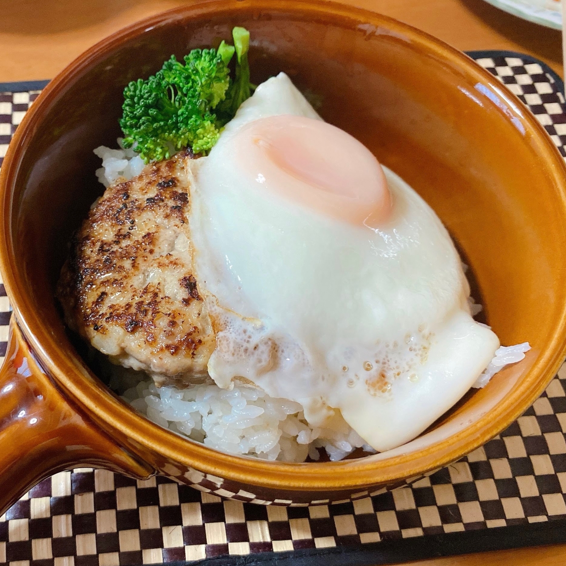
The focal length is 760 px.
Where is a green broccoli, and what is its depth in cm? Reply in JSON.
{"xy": [185, 101], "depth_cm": 22.2}
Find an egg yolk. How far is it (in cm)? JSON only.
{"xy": [315, 167], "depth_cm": 20.7}
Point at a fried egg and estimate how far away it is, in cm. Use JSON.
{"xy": [328, 274], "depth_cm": 19.6}
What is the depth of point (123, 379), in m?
0.220
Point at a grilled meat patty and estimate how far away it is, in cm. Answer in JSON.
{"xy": [140, 278], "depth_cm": 20.5}
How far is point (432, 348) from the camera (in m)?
0.200
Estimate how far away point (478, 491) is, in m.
0.212
